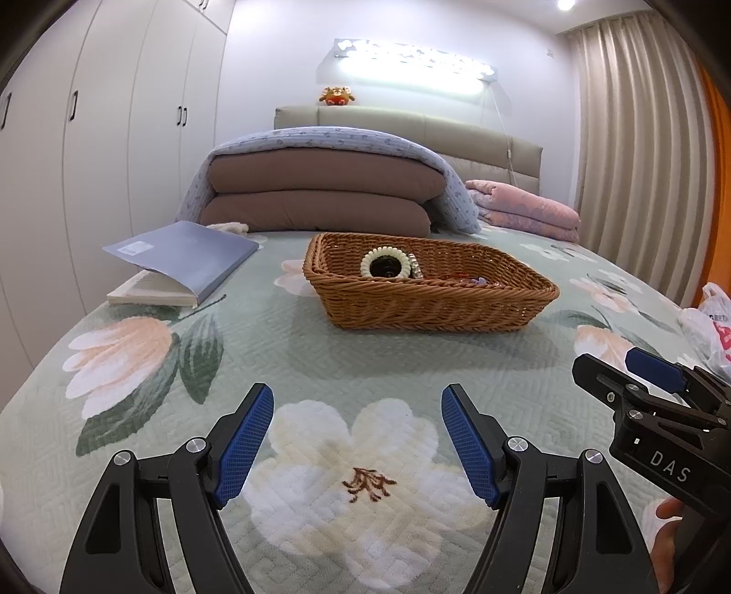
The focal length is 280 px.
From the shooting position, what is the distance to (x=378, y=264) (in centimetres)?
31.6

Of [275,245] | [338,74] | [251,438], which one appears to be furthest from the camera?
[338,74]

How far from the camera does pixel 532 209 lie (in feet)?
3.829

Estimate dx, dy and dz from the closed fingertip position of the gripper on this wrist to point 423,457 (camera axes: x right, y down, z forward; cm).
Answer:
(4.1, 5.8, 3.0)

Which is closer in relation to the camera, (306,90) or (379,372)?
(379,372)

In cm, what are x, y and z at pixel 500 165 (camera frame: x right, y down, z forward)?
(97.7, -102.6, 160.1)

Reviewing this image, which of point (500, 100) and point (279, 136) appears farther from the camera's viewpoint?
point (500, 100)

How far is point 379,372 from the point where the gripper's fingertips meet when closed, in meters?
0.104

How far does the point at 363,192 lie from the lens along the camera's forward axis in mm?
688

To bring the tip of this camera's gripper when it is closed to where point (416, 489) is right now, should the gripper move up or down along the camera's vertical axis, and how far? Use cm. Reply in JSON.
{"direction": "down", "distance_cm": 6.8}

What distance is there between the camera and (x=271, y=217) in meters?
0.658

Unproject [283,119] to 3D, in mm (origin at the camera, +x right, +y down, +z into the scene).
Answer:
(-490, -1240, 1450)

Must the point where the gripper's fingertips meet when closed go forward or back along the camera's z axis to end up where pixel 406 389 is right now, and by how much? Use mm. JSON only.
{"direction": "forward", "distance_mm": 85}

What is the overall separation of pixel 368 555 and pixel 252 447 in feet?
0.281

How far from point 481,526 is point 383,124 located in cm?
189.0

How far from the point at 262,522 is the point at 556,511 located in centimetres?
17.4

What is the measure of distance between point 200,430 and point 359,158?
0.687 meters

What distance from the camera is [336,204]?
67.0cm

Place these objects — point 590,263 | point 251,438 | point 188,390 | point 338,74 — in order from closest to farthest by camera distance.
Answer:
1. point 251,438
2. point 188,390
3. point 590,263
4. point 338,74

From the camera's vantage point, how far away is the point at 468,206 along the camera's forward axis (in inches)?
29.61

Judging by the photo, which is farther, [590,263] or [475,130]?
[475,130]

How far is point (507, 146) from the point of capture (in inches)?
60.38

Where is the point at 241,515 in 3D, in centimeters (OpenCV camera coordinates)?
(-6.3, 10.8, 11.2)

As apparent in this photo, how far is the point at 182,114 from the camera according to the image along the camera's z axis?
1.118m

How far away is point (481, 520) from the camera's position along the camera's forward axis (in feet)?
0.383

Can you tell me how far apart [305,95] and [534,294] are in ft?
6.659
